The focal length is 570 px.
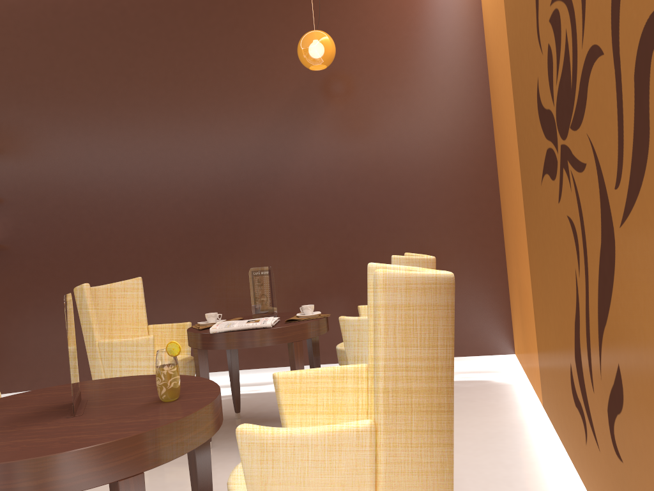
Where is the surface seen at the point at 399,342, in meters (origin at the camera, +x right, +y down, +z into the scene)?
(0.16, 0.22, 1.28)

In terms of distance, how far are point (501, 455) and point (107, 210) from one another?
3.87 m

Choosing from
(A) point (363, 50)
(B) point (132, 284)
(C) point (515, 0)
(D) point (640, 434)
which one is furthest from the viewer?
(A) point (363, 50)

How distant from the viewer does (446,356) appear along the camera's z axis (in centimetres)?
141

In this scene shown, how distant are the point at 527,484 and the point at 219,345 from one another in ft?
5.53

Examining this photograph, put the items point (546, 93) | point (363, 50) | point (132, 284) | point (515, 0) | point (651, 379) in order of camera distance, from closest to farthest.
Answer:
1. point (651, 379)
2. point (546, 93)
3. point (515, 0)
4. point (132, 284)
5. point (363, 50)

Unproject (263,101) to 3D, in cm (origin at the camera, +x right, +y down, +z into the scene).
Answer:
(-56, -127, 502)

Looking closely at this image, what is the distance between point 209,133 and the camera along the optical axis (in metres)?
5.07

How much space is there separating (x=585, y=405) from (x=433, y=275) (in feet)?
3.34

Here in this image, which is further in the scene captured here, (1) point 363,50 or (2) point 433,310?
(1) point 363,50

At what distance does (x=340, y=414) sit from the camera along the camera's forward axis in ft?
6.25

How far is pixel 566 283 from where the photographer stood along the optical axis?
2107 millimetres

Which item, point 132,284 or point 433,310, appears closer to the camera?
point 433,310

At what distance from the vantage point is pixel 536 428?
3121 millimetres

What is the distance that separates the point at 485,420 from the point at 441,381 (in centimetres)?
216

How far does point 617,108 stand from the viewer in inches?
51.0

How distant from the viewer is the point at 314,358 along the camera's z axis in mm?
3752

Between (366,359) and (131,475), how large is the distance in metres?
2.11

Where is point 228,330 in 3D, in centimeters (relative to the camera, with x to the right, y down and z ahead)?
(-54, 47, 312)

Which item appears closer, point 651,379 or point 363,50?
point 651,379

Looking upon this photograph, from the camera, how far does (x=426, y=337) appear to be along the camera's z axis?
1327 mm

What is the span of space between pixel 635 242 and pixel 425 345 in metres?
0.52

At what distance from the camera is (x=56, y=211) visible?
5.03 metres
